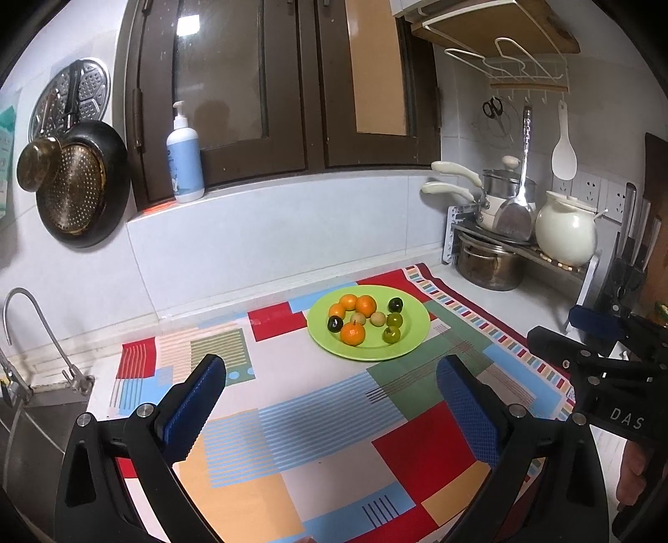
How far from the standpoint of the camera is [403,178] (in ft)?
1.730

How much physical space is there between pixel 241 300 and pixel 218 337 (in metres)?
0.086

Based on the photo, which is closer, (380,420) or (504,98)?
(380,420)

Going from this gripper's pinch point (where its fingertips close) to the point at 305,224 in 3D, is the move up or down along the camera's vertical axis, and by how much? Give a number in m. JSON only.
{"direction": "up", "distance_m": 0.148}

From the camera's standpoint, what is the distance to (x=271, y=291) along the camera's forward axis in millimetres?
503

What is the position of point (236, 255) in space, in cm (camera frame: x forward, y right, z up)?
(45.4, -17.5, 5.1)

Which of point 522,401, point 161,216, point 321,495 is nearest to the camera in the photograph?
point 321,495

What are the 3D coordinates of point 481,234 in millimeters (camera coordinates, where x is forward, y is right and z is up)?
(511, 347, 112)

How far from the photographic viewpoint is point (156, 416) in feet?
0.201

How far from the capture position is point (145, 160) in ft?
1.153

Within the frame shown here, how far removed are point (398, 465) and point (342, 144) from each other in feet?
1.902

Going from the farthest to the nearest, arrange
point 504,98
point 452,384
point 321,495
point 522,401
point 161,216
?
point 504,98 → point 161,216 → point 522,401 → point 321,495 → point 452,384

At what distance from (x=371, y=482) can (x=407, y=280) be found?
453mm

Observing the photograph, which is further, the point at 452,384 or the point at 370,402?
the point at 370,402

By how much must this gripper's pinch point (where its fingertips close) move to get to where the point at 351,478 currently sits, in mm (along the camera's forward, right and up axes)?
(88, 23, -177)

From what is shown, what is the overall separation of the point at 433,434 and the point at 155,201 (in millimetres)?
595

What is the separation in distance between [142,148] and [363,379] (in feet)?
1.854

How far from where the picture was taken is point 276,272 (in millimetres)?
503

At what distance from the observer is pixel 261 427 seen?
28.2 centimetres

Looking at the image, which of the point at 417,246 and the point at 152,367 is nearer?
the point at 152,367

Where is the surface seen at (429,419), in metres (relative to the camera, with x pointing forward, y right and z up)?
(0.278, 0.125, -0.173)

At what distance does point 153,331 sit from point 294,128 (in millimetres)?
499

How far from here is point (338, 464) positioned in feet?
0.774

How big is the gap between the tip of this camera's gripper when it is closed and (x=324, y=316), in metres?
0.341

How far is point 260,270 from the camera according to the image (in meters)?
0.485

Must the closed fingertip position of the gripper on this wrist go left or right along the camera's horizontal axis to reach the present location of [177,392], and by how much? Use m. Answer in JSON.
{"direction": "left", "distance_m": 0.056}

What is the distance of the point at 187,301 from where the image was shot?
444 millimetres
